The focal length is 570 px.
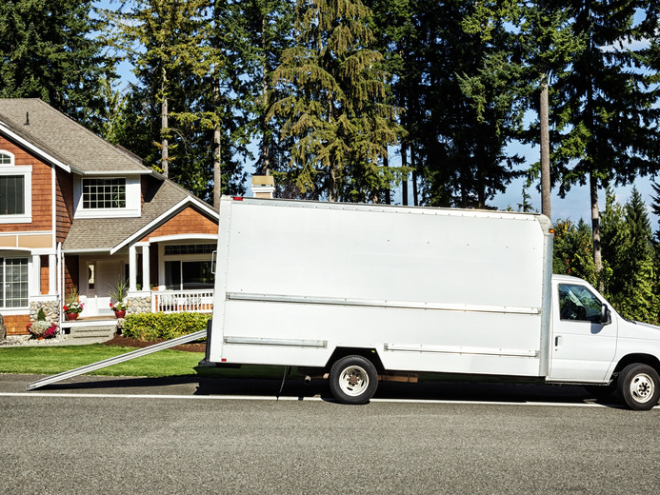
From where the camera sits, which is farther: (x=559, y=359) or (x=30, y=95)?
(x=30, y=95)

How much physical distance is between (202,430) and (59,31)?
123 feet

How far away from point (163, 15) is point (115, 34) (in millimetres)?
3044

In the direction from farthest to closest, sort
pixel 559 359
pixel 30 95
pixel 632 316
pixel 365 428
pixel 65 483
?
pixel 30 95
pixel 632 316
pixel 559 359
pixel 365 428
pixel 65 483

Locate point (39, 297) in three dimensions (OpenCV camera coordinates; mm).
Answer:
(-10671, 1837, 21102)

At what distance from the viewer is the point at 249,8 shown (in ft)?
126

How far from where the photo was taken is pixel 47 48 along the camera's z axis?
3545cm

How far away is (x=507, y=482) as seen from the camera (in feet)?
19.3

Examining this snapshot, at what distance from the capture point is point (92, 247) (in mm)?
21944

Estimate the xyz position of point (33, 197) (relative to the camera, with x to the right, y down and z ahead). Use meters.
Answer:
(-11.27, -1.90, 21.85)

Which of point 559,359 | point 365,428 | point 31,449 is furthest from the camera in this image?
point 559,359

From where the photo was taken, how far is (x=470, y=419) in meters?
8.53

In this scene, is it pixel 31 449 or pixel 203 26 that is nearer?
pixel 31 449

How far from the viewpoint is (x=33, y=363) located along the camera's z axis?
1334 cm

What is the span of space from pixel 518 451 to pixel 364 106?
25288 mm

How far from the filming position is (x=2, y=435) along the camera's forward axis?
23.6 ft

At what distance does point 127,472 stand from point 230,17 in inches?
1433

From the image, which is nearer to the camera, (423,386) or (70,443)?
(70,443)

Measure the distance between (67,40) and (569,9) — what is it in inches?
1224

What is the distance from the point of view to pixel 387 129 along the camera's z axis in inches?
1155

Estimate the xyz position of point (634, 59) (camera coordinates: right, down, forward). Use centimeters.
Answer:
(1356, -837, 2555)

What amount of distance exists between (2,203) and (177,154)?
15.9 m

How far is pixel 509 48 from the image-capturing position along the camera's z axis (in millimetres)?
27119
